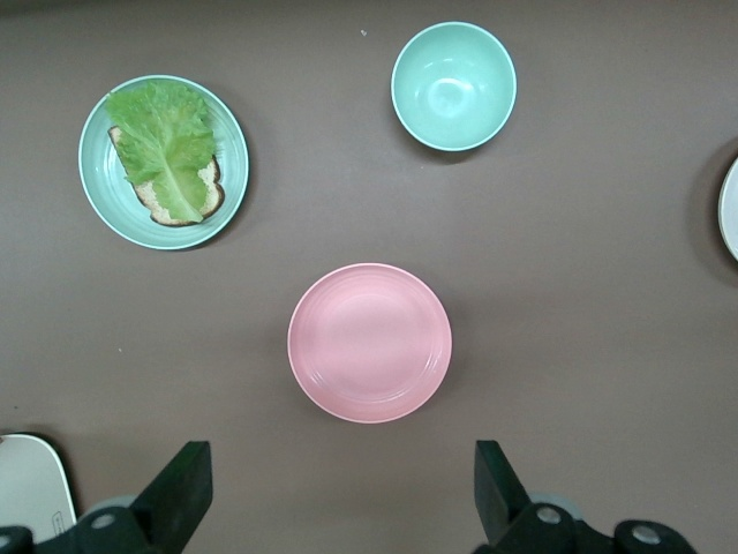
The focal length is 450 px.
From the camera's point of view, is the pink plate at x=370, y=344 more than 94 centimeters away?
Nope.
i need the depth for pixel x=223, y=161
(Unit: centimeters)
53 centimeters.
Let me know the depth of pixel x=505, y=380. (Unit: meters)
0.57 meters.
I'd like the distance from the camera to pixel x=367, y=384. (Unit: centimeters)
56 centimeters.
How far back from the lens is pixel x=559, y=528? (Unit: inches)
4 inches.
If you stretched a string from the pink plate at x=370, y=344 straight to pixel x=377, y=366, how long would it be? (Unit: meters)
0.03 meters.
